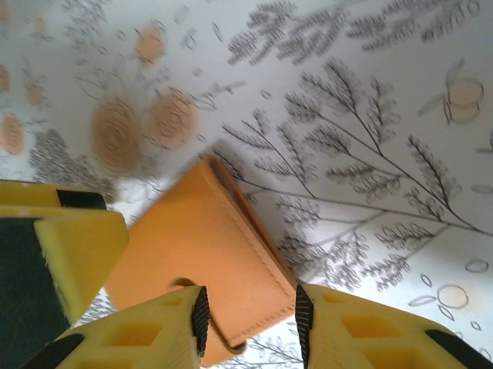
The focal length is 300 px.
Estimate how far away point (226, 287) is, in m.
0.130
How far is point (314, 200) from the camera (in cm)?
12.2
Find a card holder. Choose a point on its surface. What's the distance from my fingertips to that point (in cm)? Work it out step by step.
Where the fingertips would meet: at (252, 298), depth ≈ 9.3 cm
Card holder: at (202, 236), depth ≈ 13.1 cm
Forward = object depth - fingertip depth = 13.1 - 9.3 = 3.8 cm
Right of the fingertips ≈ -2.1 cm
Down from the fingertips ≈ -1.3 cm
Straight-line distance = √(forward² + right² + down²) = √(3.8² + (-2.1)² + (-1.3)²) = 4.5 cm
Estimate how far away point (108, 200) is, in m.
0.178
